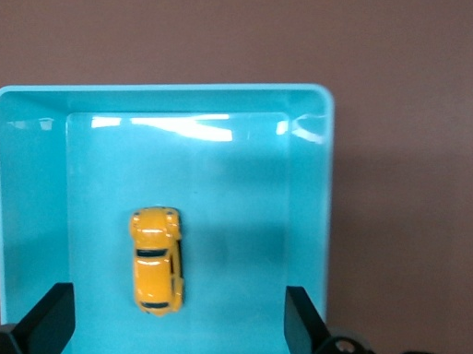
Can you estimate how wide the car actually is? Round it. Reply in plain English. The car: about 4 centimeters.
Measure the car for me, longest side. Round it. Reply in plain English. I'd say 10 centimeters.
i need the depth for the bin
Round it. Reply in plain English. 31 centimeters from the camera.
